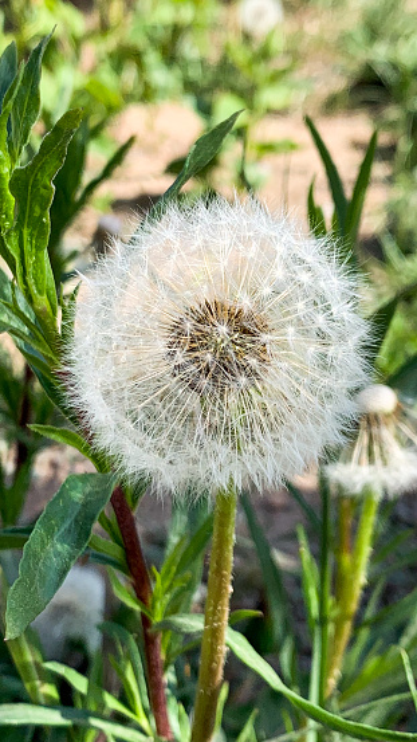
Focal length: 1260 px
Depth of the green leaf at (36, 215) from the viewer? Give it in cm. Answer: 21.5 centimetres.
